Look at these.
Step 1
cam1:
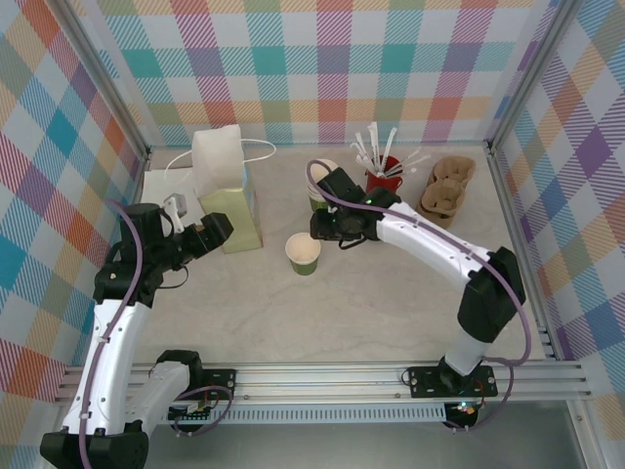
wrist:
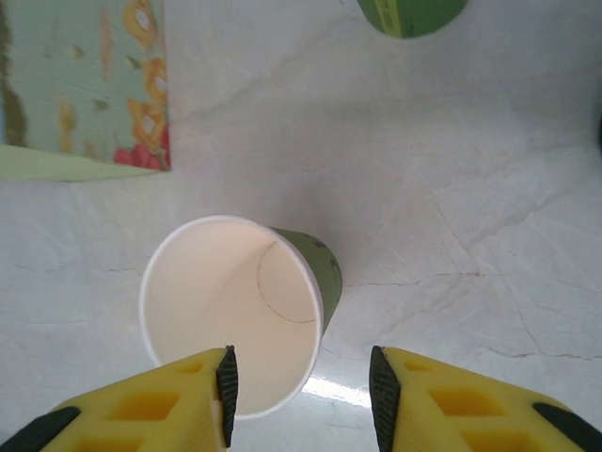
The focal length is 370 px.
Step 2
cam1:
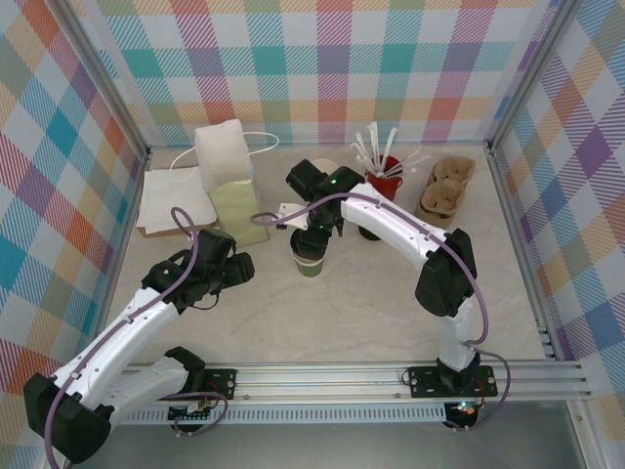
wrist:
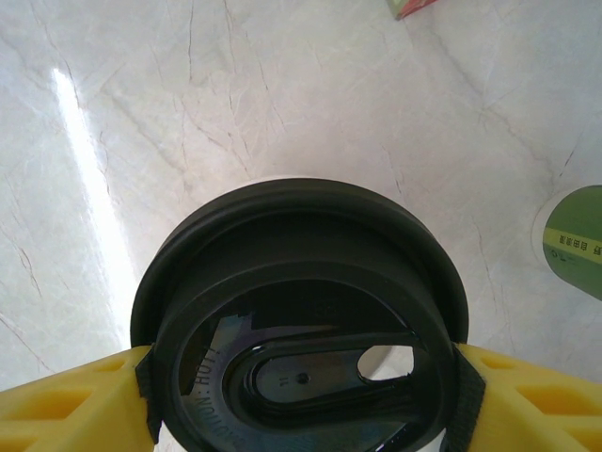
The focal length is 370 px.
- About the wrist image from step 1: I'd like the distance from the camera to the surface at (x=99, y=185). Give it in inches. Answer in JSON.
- {"result_in": 12.5}
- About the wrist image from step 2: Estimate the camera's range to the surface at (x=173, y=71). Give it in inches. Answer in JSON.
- {"result_in": 8.5}
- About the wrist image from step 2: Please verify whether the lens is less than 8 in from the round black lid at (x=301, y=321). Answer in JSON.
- {"result": true}
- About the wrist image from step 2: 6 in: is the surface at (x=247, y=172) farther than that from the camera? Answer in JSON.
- {"result": true}
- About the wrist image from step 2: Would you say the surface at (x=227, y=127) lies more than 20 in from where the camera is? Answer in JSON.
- {"result": false}
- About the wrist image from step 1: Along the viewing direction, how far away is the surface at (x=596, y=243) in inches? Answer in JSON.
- {"result_in": 8.1}
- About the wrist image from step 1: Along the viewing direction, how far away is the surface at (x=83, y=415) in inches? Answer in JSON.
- {"result_in": 2.4}
